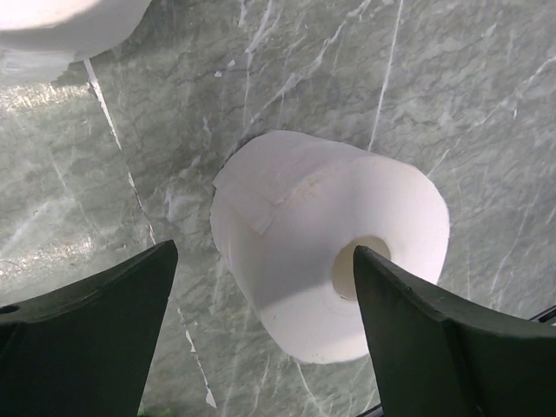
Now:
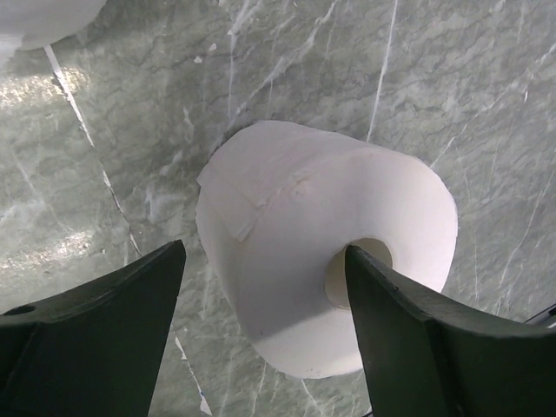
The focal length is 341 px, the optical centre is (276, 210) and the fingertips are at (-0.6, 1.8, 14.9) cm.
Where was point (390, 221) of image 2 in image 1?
[389, 223]
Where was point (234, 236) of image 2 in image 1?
[255, 230]
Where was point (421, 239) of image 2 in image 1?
[416, 238]
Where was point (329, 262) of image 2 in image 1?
[336, 257]
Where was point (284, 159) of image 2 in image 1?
[297, 164]
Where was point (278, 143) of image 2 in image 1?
[291, 150]
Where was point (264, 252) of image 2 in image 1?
[280, 245]
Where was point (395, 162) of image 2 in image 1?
[394, 168]
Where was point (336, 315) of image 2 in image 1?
[340, 305]
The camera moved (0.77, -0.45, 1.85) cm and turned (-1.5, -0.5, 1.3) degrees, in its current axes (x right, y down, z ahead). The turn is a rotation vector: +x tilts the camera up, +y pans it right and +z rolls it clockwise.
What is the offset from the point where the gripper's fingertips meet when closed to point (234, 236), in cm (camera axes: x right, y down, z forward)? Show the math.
Match in image 1: (255, 230)
Lens distortion: small
With the camera's turn undone = (255, 230) rotated by (1.5, 0.5, -1.3) degrees = (258, 221)
Disparity in x = 258 - 234 = 24 px
Pixels from centre = 258 - 276 = -18 px
Depth = (focal length * move right - pixels from centre * move ahead) / disparity = (341 * 0.77 - (-18) * 1.85) / 24 = (262.57 - (-33.3)) / 24 = 295.87 / 24 = 12.3 cm
Right of the camera = (x - centre x) * depth / focal length = (234 - 276) * 12.3 / 341 = -1.5 cm
Down from the camera = (y - centre y) * depth / focal length = (236 - 210) * 12.3 / 341 = 0.9 cm
Offset = (right, down, depth) - fingertips = (-1.5, 0.9, 12.3) - (-0.6, 1.8, 14.9) = (-0.9, -0.9, -2.6) cm
Is that point where the fingertips would close? no
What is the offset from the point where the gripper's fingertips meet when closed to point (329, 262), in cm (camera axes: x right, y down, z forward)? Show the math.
Match in image 1: (336, 257)
Lens distortion: small
With the camera's turn undone = (336, 257) rotated by (1.5, 0.5, -1.3) degrees = (340, 247)
Disparity in y = 247 - 262 = -15 px
Pixels from centre = 247 - 210 = 37 px
Depth = (focal length * move down - pixels from centre * move ahead) / disparity = (341 * (-0.45) - 37 * 1.85) / (-15) = (-153.45 - 68.45) / (-15) = -221.9 / (-15) = 14.8 cm
Right of the camera = (x - centre x) * depth / focal length = (329 - 276) * 14.8 / 341 = 2.3 cm
Down from the camera = (y - centre y) * depth / focal length = (262 - 210) * 14.8 / 341 = 2.3 cm
Offset = (right, down, depth) - fingertips = (2.3, 2.3, 14.8) - (-0.6, 1.8, 14.9) = (2.9, 0.5, -0.1) cm
Is that point where the fingertips would close? maybe
